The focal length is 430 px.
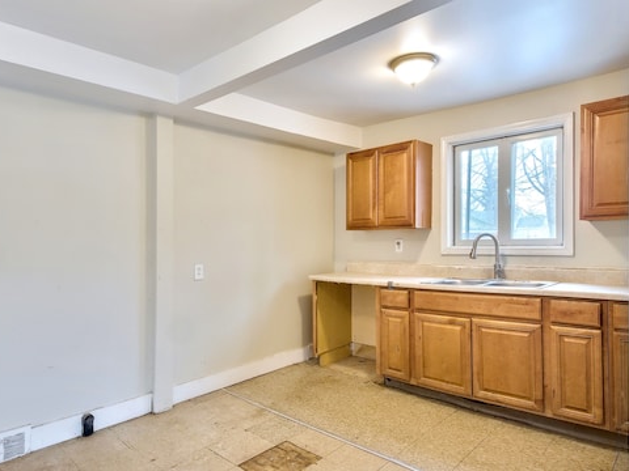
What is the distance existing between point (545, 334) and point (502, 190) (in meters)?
1.29

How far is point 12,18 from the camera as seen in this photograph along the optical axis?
2004mm

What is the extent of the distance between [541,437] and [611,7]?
2.33 meters

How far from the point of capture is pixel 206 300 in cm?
335

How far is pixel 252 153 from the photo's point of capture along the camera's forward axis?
3705 millimetres

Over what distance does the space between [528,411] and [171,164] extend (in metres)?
2.85

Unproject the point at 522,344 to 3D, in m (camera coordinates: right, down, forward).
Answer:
(1.28, 0.68, 2.72)

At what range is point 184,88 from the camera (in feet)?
8.86

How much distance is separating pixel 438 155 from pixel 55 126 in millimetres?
2895

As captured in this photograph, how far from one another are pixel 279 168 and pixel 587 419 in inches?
114

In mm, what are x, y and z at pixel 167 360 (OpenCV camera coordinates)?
(-1042, 883, 2980)

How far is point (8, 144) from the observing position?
235cm

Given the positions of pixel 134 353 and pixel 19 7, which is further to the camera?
pixel 134 353

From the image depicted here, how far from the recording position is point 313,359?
4.18m

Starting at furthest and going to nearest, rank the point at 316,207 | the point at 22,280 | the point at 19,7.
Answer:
the point at 316,207 → the point at 22,280 → the point at 19,7

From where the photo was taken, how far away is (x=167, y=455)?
7.68 feet

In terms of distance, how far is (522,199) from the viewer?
340 centimetres

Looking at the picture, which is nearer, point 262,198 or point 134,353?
point 134,353

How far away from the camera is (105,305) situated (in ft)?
9.05

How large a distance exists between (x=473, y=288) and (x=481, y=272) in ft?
2.14

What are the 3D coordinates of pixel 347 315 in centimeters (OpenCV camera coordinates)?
(33, 81, 433)

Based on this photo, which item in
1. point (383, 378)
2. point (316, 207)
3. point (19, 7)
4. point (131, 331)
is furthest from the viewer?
point (316, 207)

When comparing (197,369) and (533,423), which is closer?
(533,423)
